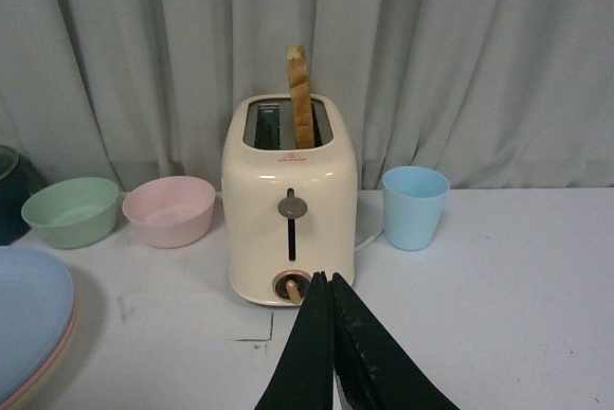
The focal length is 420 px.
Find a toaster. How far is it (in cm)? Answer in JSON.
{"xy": [290, 197], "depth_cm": 35.3}
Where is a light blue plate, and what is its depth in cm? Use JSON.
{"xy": [5, 298], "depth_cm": 44.8}
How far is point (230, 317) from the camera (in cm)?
42.8
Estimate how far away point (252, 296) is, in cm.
42.4
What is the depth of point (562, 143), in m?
0.567
